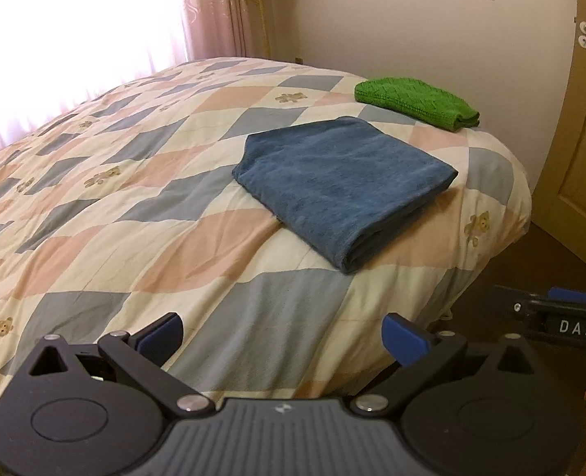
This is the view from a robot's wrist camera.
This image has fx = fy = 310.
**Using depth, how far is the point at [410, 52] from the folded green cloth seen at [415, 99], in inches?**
43.2 inches.

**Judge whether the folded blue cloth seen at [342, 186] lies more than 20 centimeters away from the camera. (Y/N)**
Y.

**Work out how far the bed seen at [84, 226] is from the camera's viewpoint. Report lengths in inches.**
15.4 inches.

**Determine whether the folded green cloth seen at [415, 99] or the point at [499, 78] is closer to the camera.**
The folded green cloth seen at [415, 99].

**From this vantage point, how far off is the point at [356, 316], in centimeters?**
29.0 centimeters.

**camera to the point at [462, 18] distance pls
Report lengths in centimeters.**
101.3 centimeters.

